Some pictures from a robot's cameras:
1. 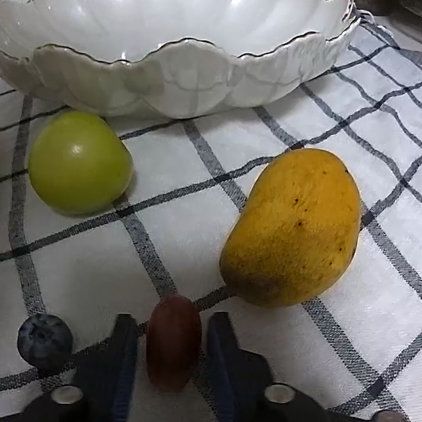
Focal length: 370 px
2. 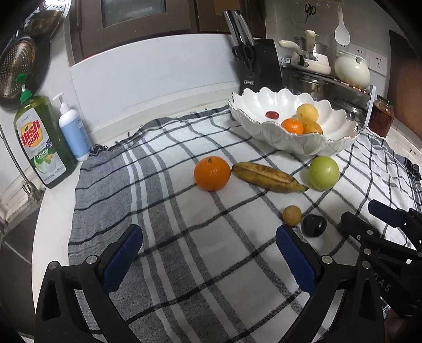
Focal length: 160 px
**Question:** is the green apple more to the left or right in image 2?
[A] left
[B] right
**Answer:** [B] right

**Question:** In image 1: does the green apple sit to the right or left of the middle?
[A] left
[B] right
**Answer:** [A] left

